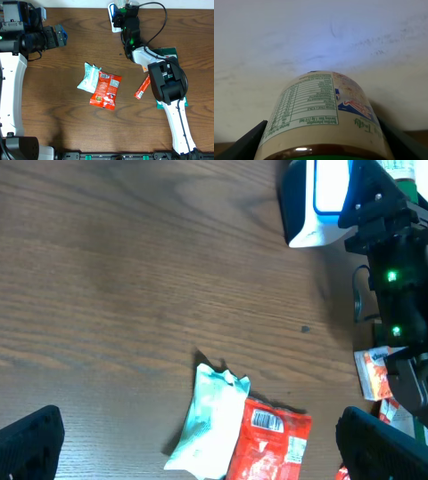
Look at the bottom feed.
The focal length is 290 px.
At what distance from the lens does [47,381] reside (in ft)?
1.011

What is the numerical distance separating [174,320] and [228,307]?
7.9cm

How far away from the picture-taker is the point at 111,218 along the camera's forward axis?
35.7 centimetres

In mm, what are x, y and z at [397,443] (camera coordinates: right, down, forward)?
(42, 29, 69)

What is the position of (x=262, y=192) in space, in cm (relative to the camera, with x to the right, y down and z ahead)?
(7.3, -19.5, 44.6)

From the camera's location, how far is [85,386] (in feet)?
1.055

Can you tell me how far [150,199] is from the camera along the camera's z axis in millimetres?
379

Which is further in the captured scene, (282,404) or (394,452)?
(282,404)

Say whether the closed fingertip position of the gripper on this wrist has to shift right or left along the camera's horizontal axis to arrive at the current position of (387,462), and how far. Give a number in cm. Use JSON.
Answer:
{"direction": "right", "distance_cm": 4.9}

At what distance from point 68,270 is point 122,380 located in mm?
145

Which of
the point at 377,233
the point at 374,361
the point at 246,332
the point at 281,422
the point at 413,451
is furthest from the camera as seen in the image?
the point at 374,361

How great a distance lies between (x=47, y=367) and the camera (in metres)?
0.310

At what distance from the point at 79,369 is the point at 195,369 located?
0.139 meters

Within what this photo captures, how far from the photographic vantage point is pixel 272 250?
43.9 centimetres

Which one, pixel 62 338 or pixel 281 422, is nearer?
pixel 62 338

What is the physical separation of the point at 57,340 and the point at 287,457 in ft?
1.019

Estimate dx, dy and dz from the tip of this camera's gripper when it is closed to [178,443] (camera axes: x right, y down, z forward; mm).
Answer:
(-37, 117, 256)

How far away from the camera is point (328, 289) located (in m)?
0.468

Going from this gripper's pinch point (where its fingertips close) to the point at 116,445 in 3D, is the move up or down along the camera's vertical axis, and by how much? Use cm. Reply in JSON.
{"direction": "down", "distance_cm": 11.2}

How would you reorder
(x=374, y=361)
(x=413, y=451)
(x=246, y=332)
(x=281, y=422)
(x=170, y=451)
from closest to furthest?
(x=413, y=451) < (x=170, y=451) < (x=281, y=422) < (x=246, y=332) < (x=374, y=361)

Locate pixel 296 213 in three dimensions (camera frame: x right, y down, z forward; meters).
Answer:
(0.115, -0.149, 0.411)

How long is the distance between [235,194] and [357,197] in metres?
0.168

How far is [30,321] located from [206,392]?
0.707ft

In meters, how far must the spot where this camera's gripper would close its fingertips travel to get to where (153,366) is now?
0.268

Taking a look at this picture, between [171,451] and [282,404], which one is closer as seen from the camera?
[171,451]

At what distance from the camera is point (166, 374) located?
0.358 metres

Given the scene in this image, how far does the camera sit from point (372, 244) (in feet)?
1.055
